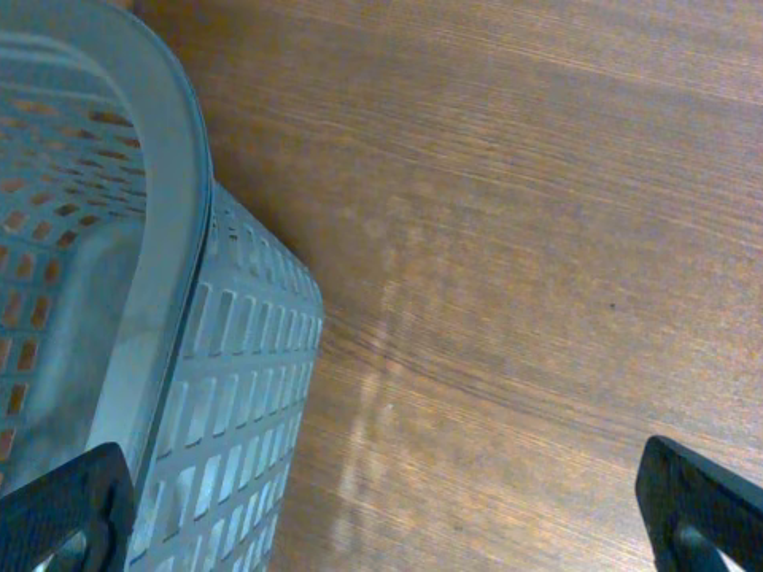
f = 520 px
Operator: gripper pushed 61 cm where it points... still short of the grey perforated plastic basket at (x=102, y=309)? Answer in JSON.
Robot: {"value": false}
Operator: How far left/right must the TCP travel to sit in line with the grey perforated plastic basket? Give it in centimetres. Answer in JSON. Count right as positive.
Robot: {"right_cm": -24.3}
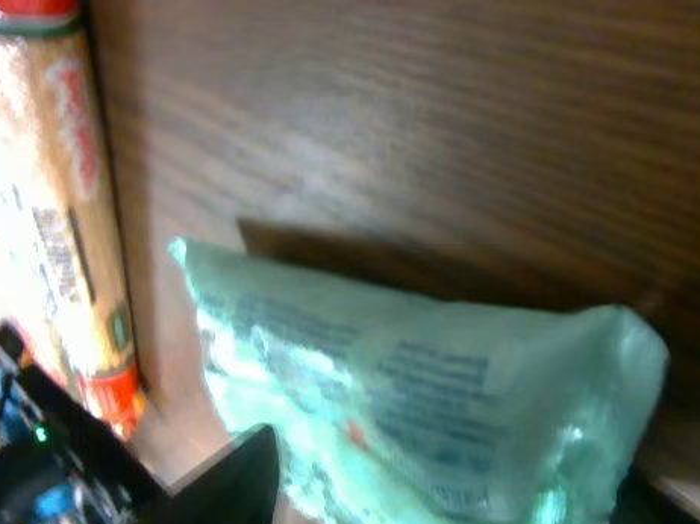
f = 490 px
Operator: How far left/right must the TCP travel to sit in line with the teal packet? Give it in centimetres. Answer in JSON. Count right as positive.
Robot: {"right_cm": 0.5}
